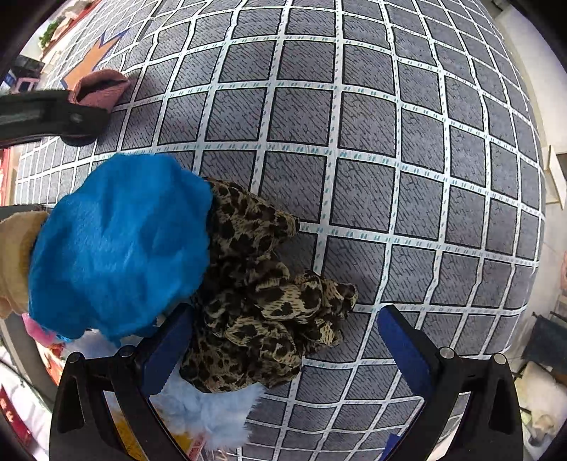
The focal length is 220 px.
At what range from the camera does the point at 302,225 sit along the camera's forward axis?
119 millimetres

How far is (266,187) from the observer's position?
0.119 m

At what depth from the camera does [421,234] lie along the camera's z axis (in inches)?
4.45

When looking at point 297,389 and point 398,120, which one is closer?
point 398,120

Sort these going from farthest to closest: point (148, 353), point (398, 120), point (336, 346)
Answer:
point (336, 346) → point (398, 120) → point (148, 353)

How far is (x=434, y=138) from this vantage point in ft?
0.342

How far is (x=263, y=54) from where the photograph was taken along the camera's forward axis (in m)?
0.107

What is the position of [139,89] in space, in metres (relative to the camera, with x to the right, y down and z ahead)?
(-0.121, -0.127, 0.117)

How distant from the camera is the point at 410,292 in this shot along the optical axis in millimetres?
118

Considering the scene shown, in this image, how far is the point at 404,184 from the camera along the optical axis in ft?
0.364

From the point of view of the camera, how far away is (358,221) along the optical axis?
0.116 m

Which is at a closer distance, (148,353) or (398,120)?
(148,353)

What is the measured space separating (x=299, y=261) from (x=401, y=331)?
0.217 feet

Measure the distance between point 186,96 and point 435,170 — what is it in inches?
6.76

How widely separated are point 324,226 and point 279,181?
0.115 ft

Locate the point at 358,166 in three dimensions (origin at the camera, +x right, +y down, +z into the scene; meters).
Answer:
(0.040, -0.042, 0.113)

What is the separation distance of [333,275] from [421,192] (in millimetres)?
73

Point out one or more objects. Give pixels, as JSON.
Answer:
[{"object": "leopard-print cloth", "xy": [265, 294]}]
